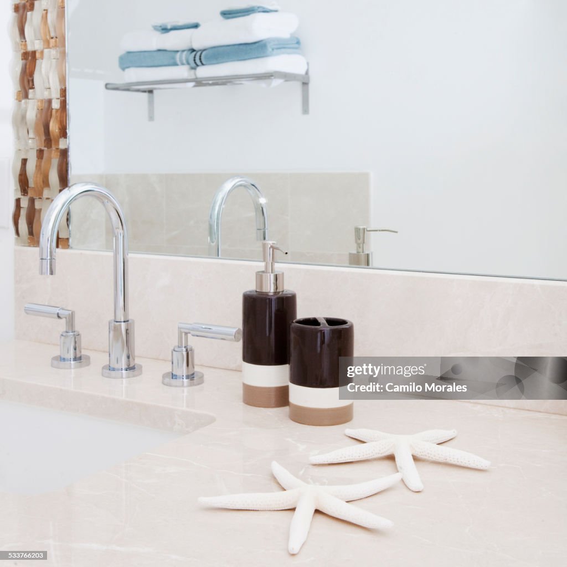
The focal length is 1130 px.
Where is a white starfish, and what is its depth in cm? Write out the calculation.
Location: (309, 501)
Edge pixels: (198, 500), (397, 481)
Apparent span = √((397 − 198)² + (500 − 481)²) = 200 px
Physical span ≈ 18.6 cm
Distance = focal length × physical span / apparent span = 1130 × 18.6 / 200 = 105.1 cm
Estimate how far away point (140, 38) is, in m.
1.513
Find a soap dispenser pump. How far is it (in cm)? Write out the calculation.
Location: (267, 335)
Edge pixels: (263, 407), (270, 240)
Apparent span = √((270 − 263)² + (407 − 240)²) = 167 px
Physical span ≈ 19.2 cm
Distance = focal length × physical span / apparent span = 1130 × 19.2 / 167 = 129.9 cm
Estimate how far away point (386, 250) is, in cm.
136.2
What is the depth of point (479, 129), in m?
1.301
